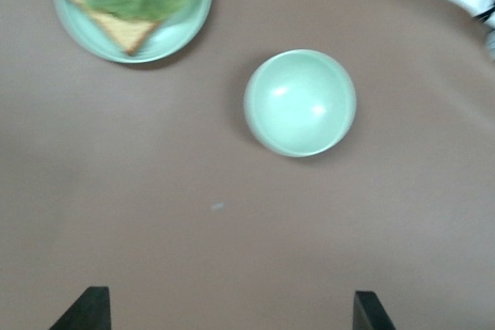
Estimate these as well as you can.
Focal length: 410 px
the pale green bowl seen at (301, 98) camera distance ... 56.5 cm
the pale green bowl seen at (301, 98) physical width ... 14.3 cm
